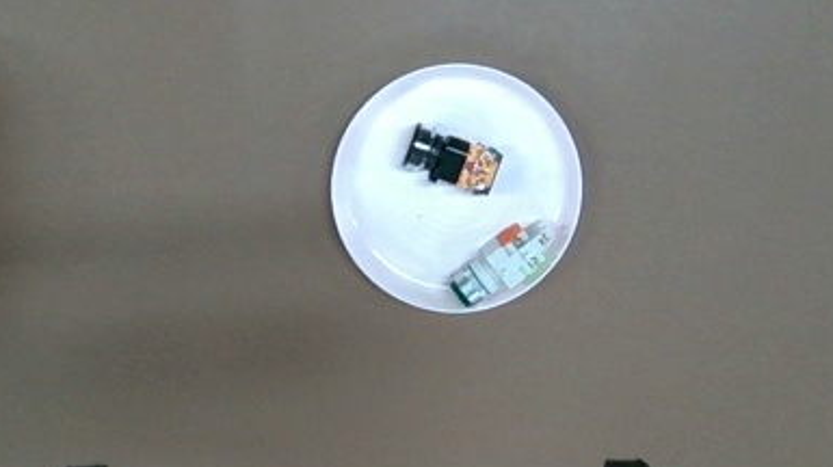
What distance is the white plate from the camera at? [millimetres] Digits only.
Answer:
634
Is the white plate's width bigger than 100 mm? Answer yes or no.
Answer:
Yes
